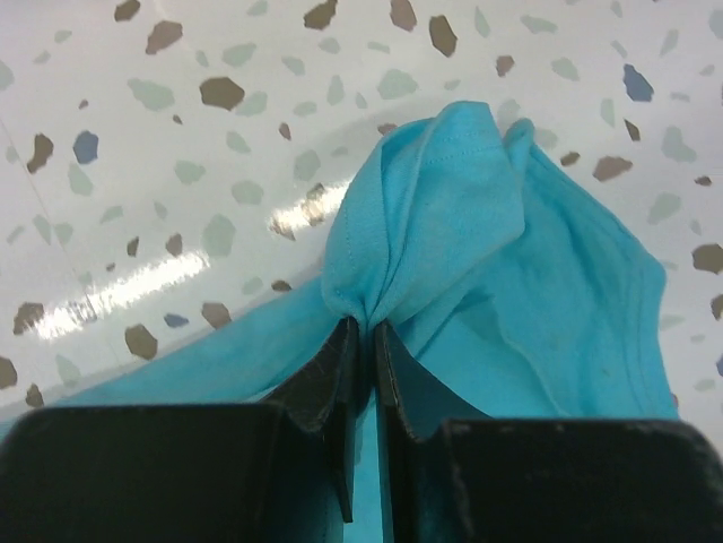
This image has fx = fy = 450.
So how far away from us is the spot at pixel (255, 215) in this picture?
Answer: Close to 8.7 in.
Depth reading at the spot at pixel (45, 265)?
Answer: Looks like 8.5 in.
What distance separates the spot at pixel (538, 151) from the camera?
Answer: The depth is 7.9 in.
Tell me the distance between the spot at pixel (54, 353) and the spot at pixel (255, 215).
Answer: roughly 4.8 in
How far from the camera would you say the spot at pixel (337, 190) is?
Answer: About 8.7 in.
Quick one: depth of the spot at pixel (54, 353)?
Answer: The spot at pixel (54, 353) sits about 8.6 in away.
